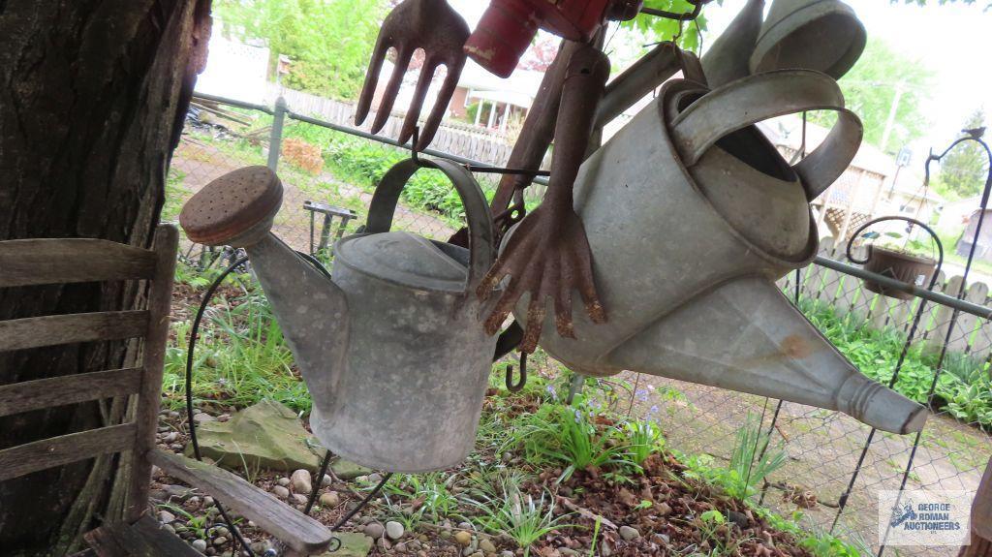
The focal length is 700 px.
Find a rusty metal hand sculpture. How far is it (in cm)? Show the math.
Pixel: (554, 220)
Edge pixels: (528, 351), (593, 47)
Apparent span = √((593 - 528)² + (351 - 47)²) = 311 px
Physical span ≈ 28.9 cm
Distance = focal length × physical span / apparent span = 700 × 28.9 / 311 = 65.0 cm
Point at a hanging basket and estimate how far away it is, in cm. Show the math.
Pixel: (898, 262)
Edge pixels: (848, 247), (937, 271)
Apparent span = √((937 - 848)² + (271 - 247)²) = 92 px
Physical span ≈ 24.5 cm
Distance = focal length × physical span / apparent span = 700 × 24.5 / 92 = 186.4 cm
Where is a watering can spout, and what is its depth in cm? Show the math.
Pixel: (763, 354)
Edge pixels: (645, 330), (924, 411)
Apparent span = √((924 - 645)² + (411 - 330)²) = 291 px
Physical span ≈ 24.3 cm
Distance = focal length × physical span / apparent span = 700 × 24.3 / 291 = 58.5 cm
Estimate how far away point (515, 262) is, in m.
0.66
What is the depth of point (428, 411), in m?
0.84
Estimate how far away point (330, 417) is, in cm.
86.5
